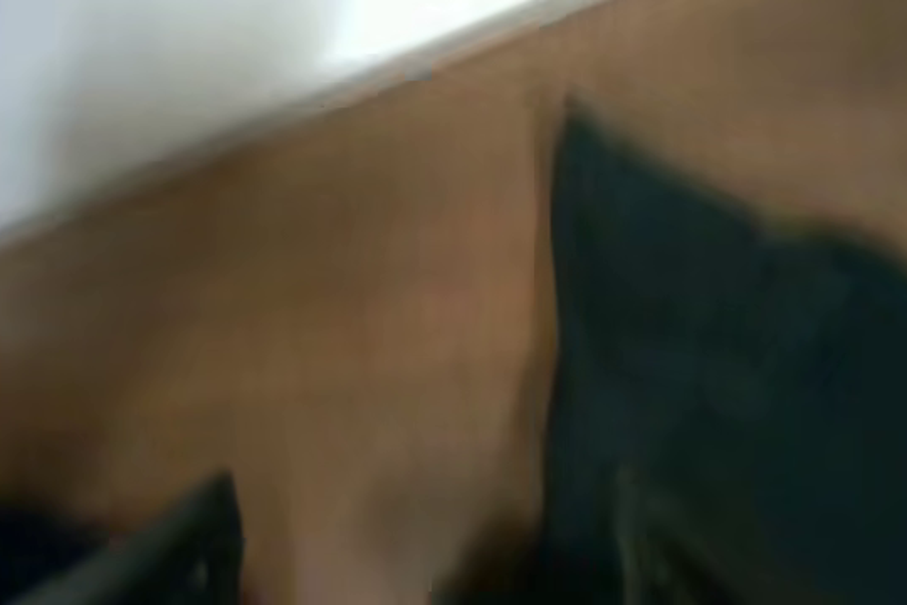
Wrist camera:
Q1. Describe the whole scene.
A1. A brown, wood-like surface fills much of the blurry view, with a pale area beyond its edge at the top left. A large dark, blackish-green shape that looks like fabric covers much of the right side. Dark gripper fingertips appear to poke in along the bottom.

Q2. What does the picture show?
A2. A blurry close view of a brown surface with a large dark, fabric-like shape on the right and a pale area at the top left.

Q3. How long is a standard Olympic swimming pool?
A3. A standard Olympic swimming pool is 50 metres long.

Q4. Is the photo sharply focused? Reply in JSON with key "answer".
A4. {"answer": "no"}

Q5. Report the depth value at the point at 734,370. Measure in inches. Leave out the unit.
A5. 7.6

